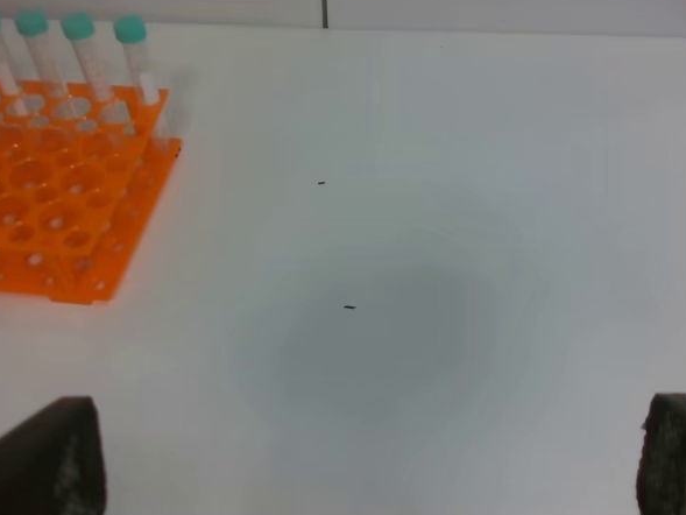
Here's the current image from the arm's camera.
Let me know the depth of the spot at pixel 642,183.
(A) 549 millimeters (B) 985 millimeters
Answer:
A
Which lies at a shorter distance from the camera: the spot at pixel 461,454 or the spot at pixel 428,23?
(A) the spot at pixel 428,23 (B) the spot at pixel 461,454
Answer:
B
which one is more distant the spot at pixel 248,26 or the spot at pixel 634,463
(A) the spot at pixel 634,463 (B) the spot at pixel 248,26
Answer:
B
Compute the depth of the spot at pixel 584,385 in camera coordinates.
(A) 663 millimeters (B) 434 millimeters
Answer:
B
